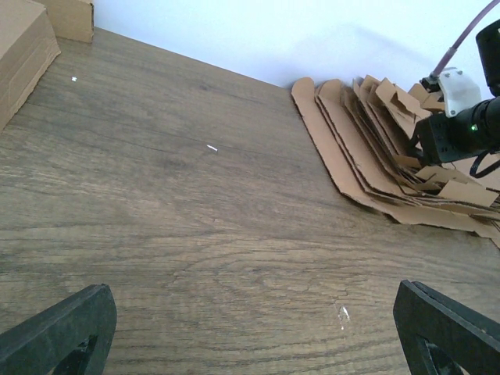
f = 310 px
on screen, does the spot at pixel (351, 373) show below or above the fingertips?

below

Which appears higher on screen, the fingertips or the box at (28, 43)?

the box at (28, 43)

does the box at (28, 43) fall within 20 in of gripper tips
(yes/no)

yes

